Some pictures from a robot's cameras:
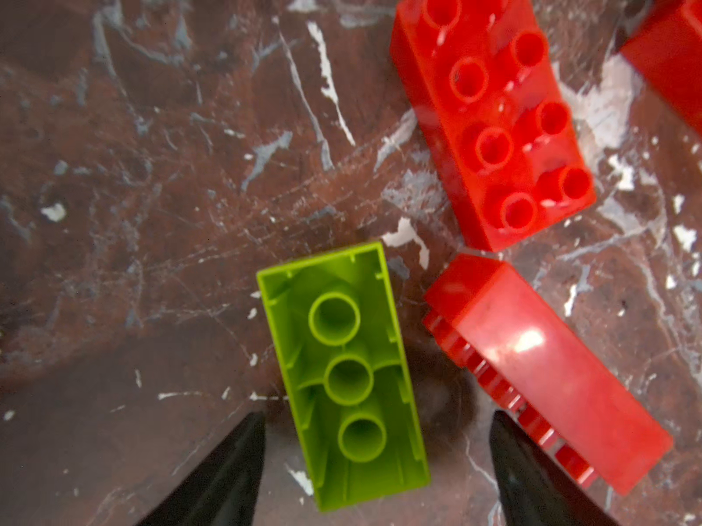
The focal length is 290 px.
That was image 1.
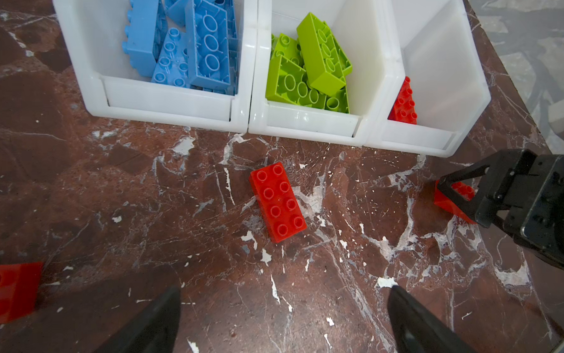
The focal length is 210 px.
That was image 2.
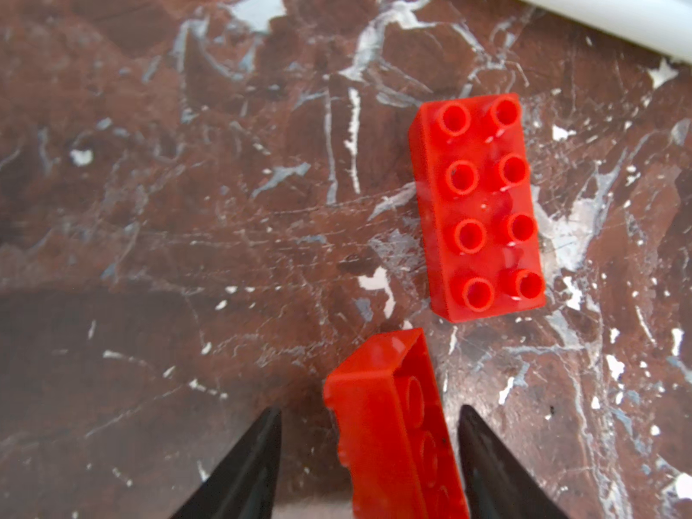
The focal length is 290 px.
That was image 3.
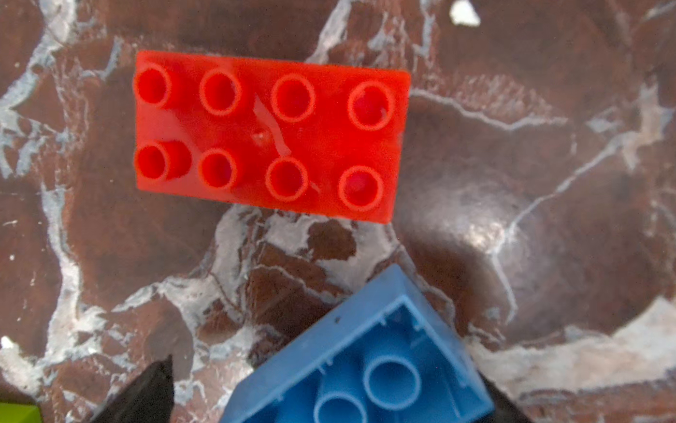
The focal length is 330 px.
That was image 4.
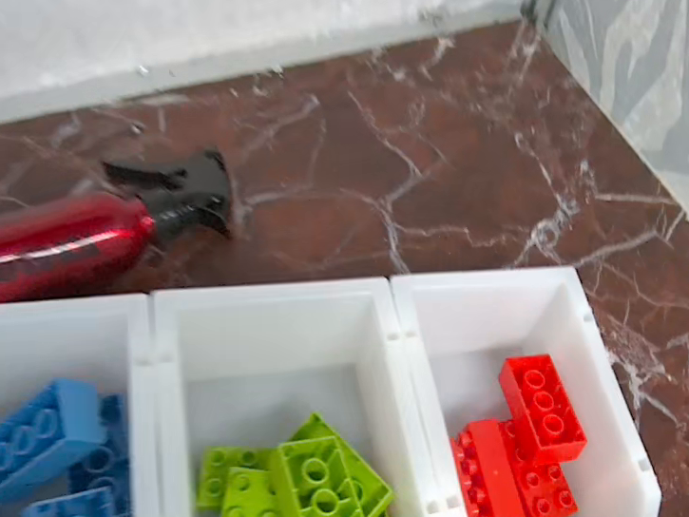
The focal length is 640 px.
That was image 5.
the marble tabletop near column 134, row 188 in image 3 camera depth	10.5 centimetres
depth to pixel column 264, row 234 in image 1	9.7 centimetres
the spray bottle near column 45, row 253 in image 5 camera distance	38.7 centimetres
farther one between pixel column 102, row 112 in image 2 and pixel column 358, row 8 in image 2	pixel column 358, row 8 in image 2
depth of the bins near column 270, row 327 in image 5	36.1 centimetres
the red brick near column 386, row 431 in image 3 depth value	7.2 centimetres
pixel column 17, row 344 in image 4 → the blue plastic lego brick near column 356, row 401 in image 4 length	12.8 centimetres
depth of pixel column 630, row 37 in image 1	8.6 centimetres
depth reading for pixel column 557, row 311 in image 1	9.6 centimetres
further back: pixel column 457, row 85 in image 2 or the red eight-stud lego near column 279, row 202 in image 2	pixel column 457, row 85 in image 2
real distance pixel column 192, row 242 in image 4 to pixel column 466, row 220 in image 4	8.2 centimetres
